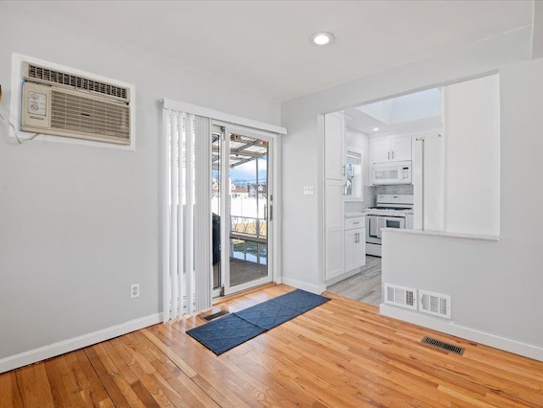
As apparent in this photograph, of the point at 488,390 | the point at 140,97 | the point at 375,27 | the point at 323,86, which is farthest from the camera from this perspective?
the point at 323,86

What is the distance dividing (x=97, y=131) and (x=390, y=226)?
16.8 feet

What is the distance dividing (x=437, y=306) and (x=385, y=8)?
2.60 metres

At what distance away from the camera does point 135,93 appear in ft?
8.82

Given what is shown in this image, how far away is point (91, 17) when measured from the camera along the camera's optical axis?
226 cm

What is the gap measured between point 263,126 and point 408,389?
10.3 feet

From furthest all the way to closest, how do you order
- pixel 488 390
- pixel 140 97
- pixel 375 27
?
pixel 140 97 > pixel 375 27 > pixel 488 390

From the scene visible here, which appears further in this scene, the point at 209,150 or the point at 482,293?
the point at 209,150

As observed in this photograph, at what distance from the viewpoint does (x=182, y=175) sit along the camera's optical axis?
9.74 feet

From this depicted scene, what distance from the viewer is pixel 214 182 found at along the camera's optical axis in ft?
11.3

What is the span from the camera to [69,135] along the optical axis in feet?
7.65

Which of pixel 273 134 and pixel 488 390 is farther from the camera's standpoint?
pixel 273 134

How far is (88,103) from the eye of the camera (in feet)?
7.90

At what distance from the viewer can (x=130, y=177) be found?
8.77 ft

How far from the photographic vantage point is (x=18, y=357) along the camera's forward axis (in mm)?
2139

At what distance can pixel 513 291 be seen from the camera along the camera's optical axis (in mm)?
2190

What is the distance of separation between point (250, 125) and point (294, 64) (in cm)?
96

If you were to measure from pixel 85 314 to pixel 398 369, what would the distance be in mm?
2564

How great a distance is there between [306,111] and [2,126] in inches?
120

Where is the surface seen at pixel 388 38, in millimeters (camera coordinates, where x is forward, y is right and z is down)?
(2409, 1039, -1458)

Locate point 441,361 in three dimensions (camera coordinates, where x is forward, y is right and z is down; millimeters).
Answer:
(2099, 1321, 1221)

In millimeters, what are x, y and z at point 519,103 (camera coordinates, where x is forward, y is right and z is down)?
(2150, 2005, -807)

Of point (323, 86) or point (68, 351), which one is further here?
point (323, 86)
